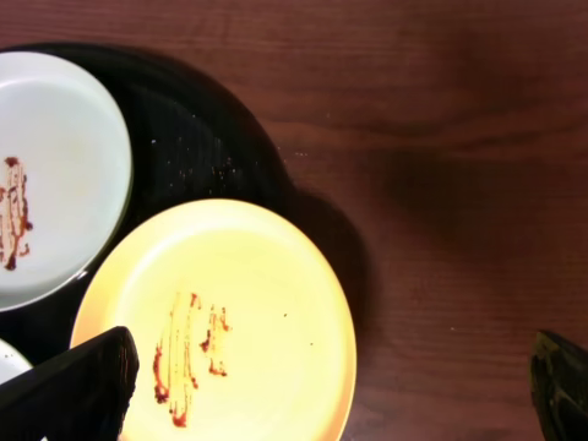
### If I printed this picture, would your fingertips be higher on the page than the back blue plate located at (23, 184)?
No.

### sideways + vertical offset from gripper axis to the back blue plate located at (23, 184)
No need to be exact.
It's 221 mm left and 24 mm down.

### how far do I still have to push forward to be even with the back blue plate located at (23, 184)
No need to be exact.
About 196 mm.

